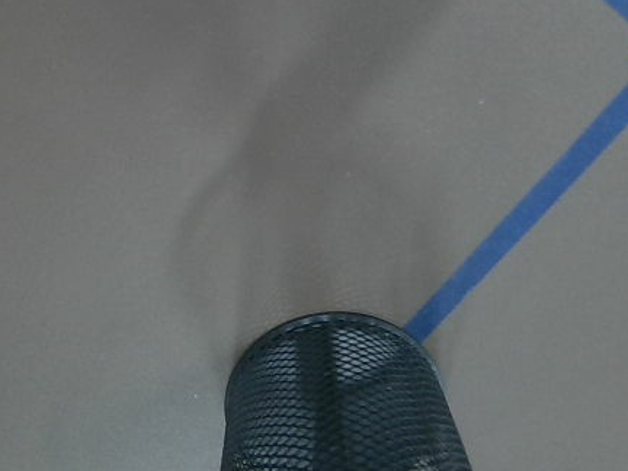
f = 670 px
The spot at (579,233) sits 23.5 cm from the camera.
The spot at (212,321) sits 24.3 cm from the camera.
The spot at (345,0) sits 20.1 cm from the camera.
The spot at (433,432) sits 19.7 cm from the camera.
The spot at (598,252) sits 23.8 cm from the camera.
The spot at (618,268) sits 24.1 cm from the camera.
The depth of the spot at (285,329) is 24.1 cm.
